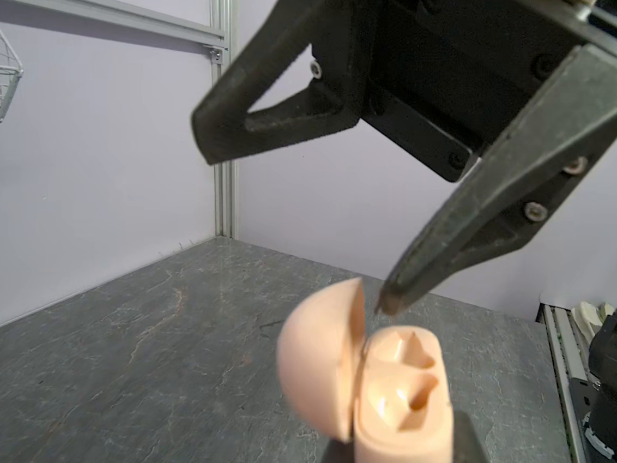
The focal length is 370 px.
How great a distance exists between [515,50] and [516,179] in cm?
4.7

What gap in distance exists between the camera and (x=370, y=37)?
0.416ft

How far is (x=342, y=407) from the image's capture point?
0.240ft

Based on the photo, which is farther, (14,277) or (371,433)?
(14,277)

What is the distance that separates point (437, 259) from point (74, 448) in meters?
0.439

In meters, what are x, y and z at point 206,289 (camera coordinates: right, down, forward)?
(-0.158, 0.090, 0.671)

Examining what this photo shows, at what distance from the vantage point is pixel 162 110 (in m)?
0.754

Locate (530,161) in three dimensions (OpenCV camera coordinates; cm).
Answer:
(5.0, -1.5, 7.4)

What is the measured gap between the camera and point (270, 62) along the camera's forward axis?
0.100 m

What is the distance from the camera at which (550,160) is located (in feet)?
0.243

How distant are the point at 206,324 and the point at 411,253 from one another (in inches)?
21.45

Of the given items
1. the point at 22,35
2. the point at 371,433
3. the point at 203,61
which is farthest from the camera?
the point at 203,61

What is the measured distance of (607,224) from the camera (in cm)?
56.5

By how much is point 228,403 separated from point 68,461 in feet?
0.437

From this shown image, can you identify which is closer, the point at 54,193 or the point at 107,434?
the point at 107,434

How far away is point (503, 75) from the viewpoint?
0.338 feet

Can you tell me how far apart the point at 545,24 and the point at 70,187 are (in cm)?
69.1

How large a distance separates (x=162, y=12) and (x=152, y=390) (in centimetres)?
57.5

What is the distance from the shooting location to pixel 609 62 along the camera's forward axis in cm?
7.6

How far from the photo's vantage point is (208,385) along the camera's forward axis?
18.43 inches

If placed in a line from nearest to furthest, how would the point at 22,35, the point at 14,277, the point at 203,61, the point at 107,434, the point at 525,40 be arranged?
the point at 525,40 < the point at 107,434 < the point at 22,35 < the point at 14,277 < the point at 203,61

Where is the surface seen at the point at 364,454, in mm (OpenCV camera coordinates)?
(11, 39, 69)
